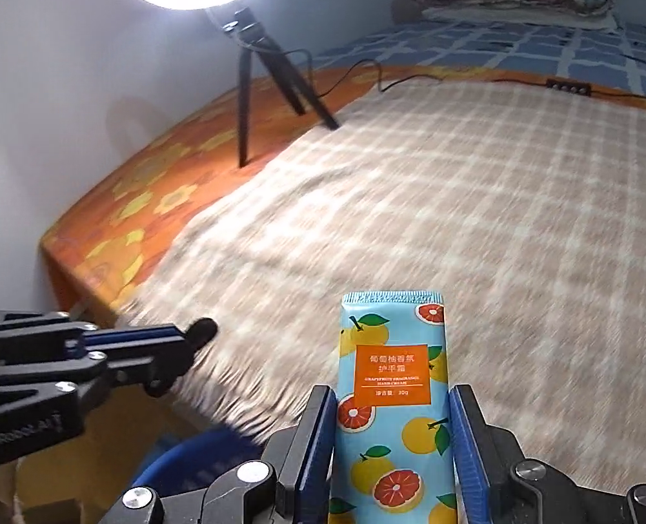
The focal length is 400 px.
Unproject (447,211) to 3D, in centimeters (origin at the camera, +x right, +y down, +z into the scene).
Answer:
(9.8, -4.1, 30.4)

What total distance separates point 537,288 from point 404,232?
0.364ft

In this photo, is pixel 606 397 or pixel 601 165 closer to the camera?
pixel 606 397

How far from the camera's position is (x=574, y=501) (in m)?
0.053

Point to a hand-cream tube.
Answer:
[392, 412]

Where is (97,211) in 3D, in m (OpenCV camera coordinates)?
(-0.390, -0.091, 0.601)

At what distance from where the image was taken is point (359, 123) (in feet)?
1.580

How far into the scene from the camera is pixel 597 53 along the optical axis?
67.0 cm

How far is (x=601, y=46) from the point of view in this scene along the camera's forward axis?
2.384 feet

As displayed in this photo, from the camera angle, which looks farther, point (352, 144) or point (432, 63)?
point (432, 63)

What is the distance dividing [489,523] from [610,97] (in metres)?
0.607

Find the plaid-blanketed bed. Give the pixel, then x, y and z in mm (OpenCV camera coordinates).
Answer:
(561, 252), at (164, -9, 240)

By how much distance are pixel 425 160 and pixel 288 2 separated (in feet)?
3.014

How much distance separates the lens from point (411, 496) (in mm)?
87

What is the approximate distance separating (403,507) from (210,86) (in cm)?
99.7

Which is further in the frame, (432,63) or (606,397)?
(432,63)

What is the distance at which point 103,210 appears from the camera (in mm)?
590

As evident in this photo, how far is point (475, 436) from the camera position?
0.083 m

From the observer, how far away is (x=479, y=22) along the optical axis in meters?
1.093
